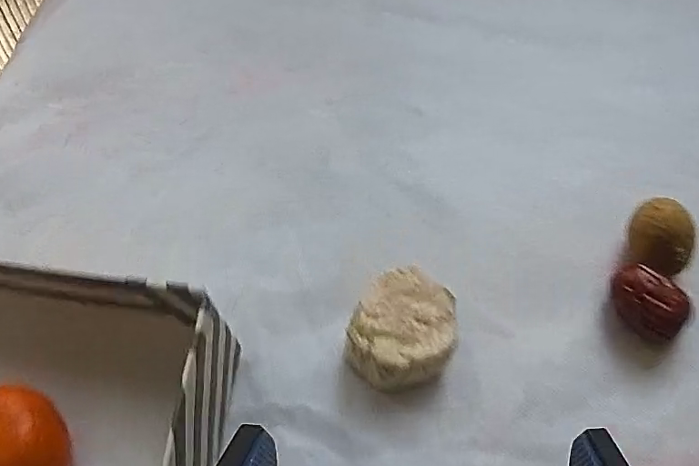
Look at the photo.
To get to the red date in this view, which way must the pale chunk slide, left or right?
Right.

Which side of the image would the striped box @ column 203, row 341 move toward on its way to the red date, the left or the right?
Right.

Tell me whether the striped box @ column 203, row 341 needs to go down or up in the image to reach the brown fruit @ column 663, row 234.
Up.

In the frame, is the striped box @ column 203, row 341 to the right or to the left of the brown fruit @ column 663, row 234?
Left.

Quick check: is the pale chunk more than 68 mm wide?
No.

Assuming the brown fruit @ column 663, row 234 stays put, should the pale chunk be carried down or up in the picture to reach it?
Up.

